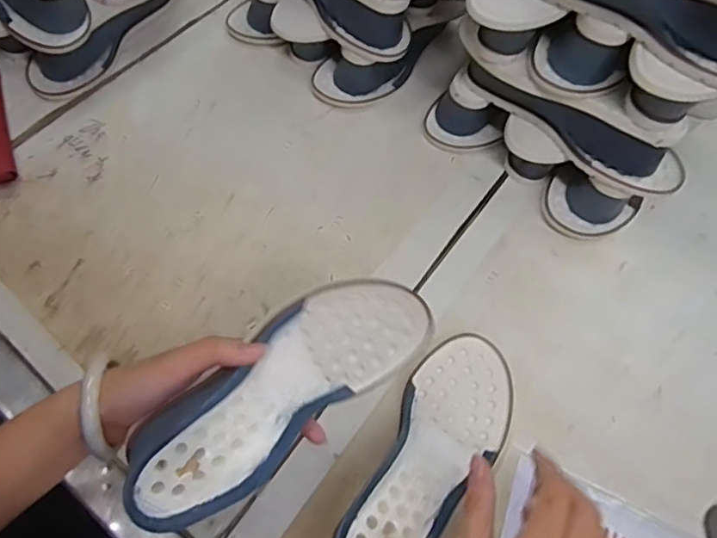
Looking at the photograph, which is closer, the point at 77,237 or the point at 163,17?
the point at 77,237

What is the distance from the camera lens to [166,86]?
2.109 feet

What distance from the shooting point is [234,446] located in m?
0.372

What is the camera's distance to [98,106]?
615mm

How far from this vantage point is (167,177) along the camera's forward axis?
589 mm

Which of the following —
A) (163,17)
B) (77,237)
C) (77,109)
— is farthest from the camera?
(163,17)

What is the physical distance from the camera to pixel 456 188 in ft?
2.162

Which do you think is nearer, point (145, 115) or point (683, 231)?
point (145, 115)

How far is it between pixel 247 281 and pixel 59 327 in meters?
0.183

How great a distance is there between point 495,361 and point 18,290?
458 millimetres

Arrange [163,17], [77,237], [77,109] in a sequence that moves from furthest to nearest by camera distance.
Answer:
[163,17]
[77,109]
[77,237]

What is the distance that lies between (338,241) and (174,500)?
1.030 ft

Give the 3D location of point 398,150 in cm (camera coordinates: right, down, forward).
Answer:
(4.5, -14.1, 66.6)

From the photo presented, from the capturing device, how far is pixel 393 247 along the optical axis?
60.7 cm

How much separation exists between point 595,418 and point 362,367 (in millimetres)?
249

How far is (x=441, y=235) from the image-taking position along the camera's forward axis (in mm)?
626

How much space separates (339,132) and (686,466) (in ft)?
1.504

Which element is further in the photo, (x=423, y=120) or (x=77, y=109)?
(x=423, y=120)

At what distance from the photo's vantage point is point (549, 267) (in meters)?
0.637

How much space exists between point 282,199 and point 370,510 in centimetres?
31.4

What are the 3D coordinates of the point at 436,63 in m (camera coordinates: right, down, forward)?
(0.098, -0.267, 0.727)

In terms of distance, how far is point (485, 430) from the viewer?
1.744ft

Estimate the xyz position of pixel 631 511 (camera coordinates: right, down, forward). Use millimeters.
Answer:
(220, 197, 538)
